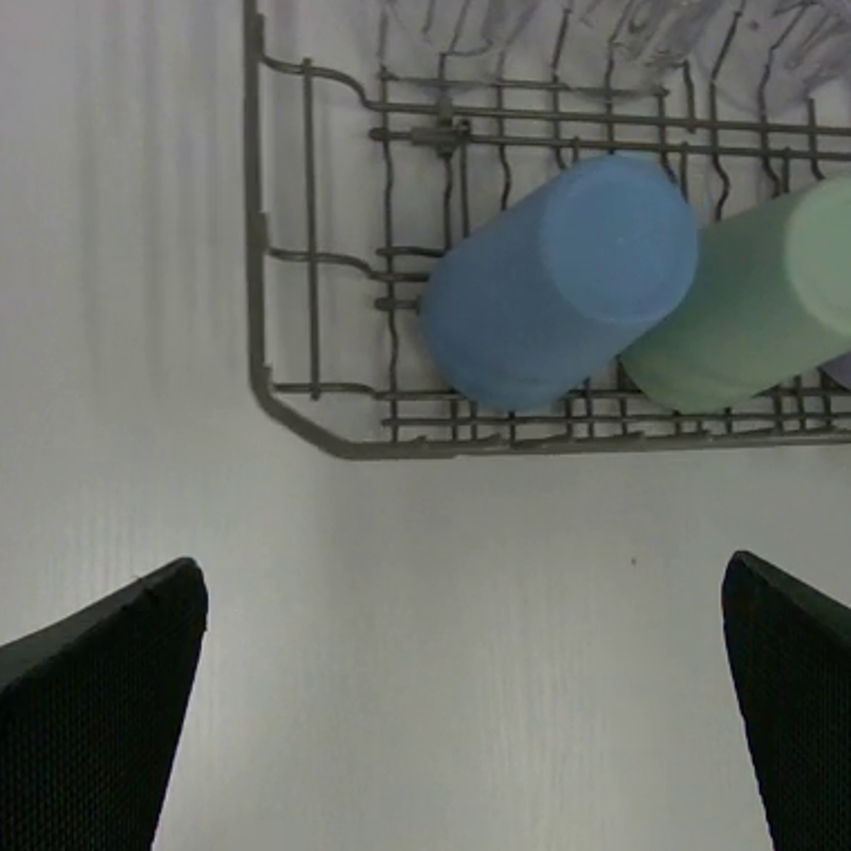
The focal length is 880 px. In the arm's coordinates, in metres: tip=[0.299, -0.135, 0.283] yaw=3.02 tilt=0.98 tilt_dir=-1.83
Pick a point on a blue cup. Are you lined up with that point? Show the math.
Blue cup: at (583, 265)
Spot straight below the gripper: (345, 551)
Gap right in the image ≈ 0.068 m
Gap up in the image ≈ 0.097 m
Image right, in the arm's axes = (cos(yaw), sin(yaw)) = (cos(3.02), sin(3.02)) = (-0.993, 0.121)
Image up, in the arm's axes = (-sin(yaw), cos(yaw)) = (-0.121, -0.993)
Move = gap right * image right + gap up * image up = 0.068 * (-0.993, 0.121) + 0.097 * (-0.121, -0.993) = (-0.079, -0.088) m
New position = tip + move = (0.299, -0.135) + (-0.079, -0.088) = (0.220, -0.223) m
Length of the move = sqrt((-0.079)^2 + (-0.088)^2) = 0.118 m
Lined up (within 0.02 m)? 0.118 >= 0.02, so no
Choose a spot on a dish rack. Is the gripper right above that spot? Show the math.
Dish rack: at (455, 146)
Spot straight below the gripper: (345, 551)
Gap right in the image ≈ 0.051 m
Gap up in the image ≈ 0.197 m
Image right, in the arm's axes = (cos(yaw), sin(yaw)) = (cos(3.02), sin(3.02)) = (-0.993, 0.121)
Image up, in the arm's axes = (-sin(yaw), cos(yaw)) = (-0.121, -0.993)
Move = gap right * image right + gap up * image up = 0.051 * (-0.993, 0.121) + 0.197 * (-0.121, -0.993) = (-0.074, -0.189) m
New position = tip + move = (0.299, -0.135) + (-0.074, -0.189) = (0.225, -0.324) m
Length of the move = sqrt((-0.074)^2 + (-0.189)^2) = 0.203 m
Lined up (within 0.02 m)? 0.203 >= 0.02, so no
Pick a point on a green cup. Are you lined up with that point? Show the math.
Green cup: at (807, 276)
Spot straight below the gripper: (345, 551)
Gap right in the image ≈ 0.151 m
Gap up in the image ≈ 0.099 m
Image right, in the arm's axes = (cos(yaw), sin(yaw)) = (cos(3.02), sin(3.02)) = (-0.993, 0.121)
Image up, in the arm's axes = (-sin(yaw), cos(yaw)) = (-0.121, -0.993)
Move = gap right * image right + gap up * image up = 0.151 * (-0.993, 0.121) + 0.099 * (-0.121, -0.993) = (-0.162, -0.080) m
New position = tip + move = (0.299, -0.135) + (-0.162, -0.080) = (0.137, -0.215) m
Length of the move = sqrt((-0.162)^2 + (-0.080)^2) = 0.181 m
Lined up (within 0.02 m)? 0.181 >= 0.02, so no
